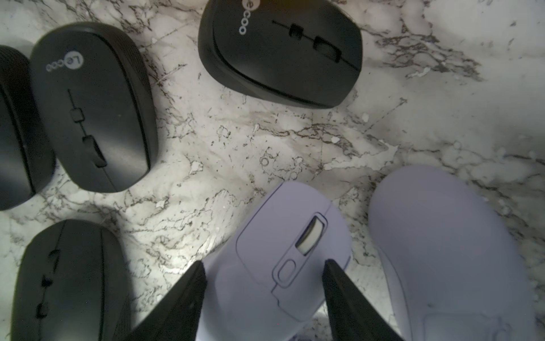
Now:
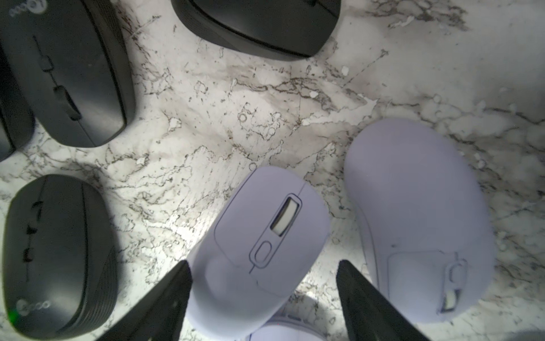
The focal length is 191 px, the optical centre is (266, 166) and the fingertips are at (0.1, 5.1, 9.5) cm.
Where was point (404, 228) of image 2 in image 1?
[442, 287]
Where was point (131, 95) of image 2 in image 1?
[154, 139]
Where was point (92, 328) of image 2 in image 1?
out of view
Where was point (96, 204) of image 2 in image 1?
[113, 250]
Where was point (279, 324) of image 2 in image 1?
out of view
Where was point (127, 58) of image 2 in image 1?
[152, 103]
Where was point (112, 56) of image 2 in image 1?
[140, 105]
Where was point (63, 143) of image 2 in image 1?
[84, 188]
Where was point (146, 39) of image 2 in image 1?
[171, 86]
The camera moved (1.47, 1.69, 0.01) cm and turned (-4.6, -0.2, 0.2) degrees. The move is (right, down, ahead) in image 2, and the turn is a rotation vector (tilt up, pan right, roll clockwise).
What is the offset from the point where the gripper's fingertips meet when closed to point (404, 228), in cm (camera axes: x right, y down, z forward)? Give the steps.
Match in image 1: (442, 287)
Lens distortion: small, but non-square pixels can throw off triangulation
Estimated depth ≈ 9.5 cm
Right of the camera ≈ 6.9 cm
Down from the camera ≈ 2.9 cm
Offset = (right, down, depth) - fingertips = (6.9, 2.9, 9.5) - (0.1, 5.1, 9.5) = (6.8, -2.2, 0.0) cm
If I closed now, would that point be between the fingertips? no
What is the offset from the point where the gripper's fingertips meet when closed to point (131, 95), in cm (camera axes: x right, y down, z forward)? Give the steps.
Match in image 1: (154, 139)
Lens distortion: small, but non-square pixels can throw off triangulation
Estimated depth ≈ 12.1 cm
Right of the camera ≈ -8.6 cm
Down from the camera ≈ -4.2 cm
Offset = (right, down, depth) - fingertips = (-8.6, -4.2, 12.1) - (0.1, 5.1, 9.5) = (-8.7, -9.3, 2.6) cm
If I closed now, would that point be between the fingertips? no
